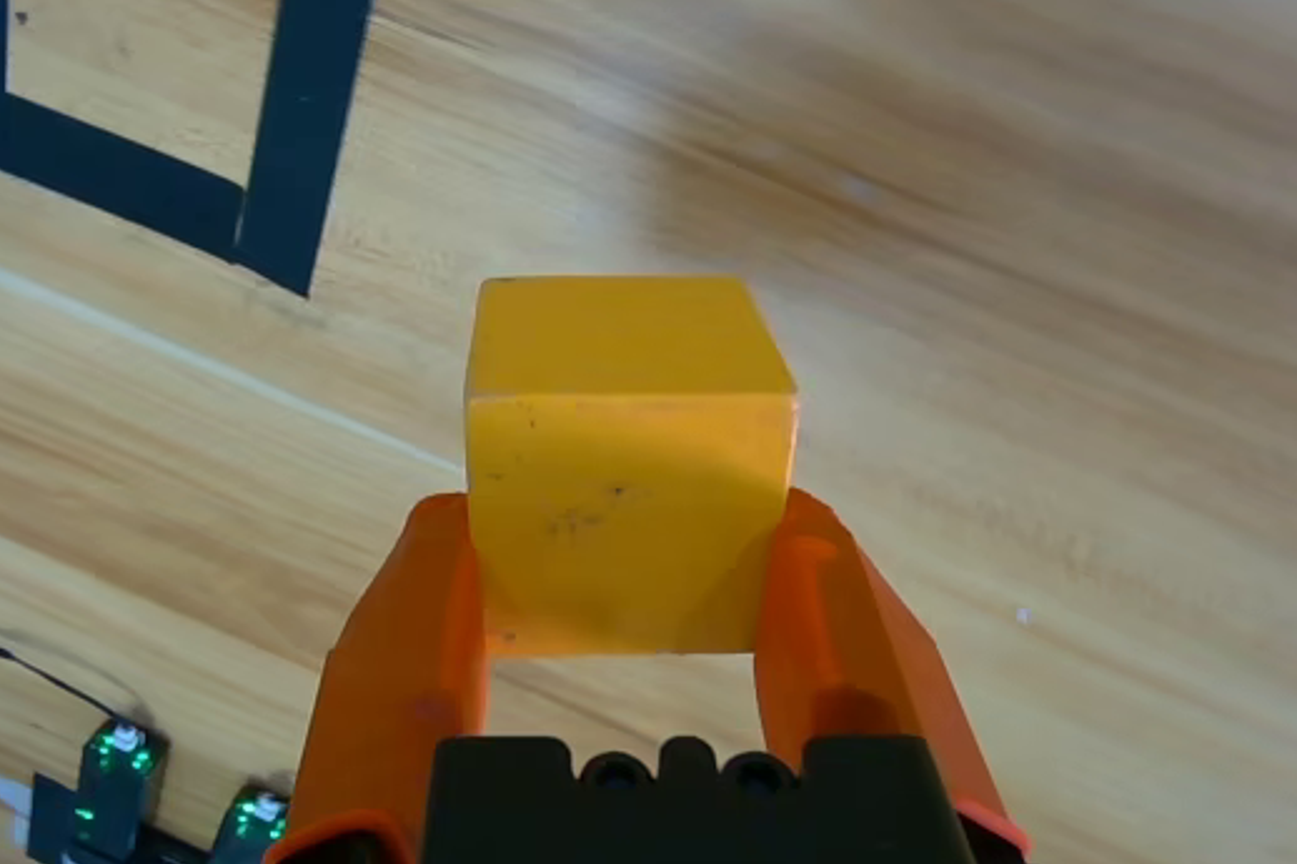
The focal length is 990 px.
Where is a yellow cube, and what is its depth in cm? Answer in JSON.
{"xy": [629, 399], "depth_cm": 11.8}
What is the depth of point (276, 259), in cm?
23.2
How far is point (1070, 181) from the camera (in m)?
0.185
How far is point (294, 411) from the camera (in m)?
0.252
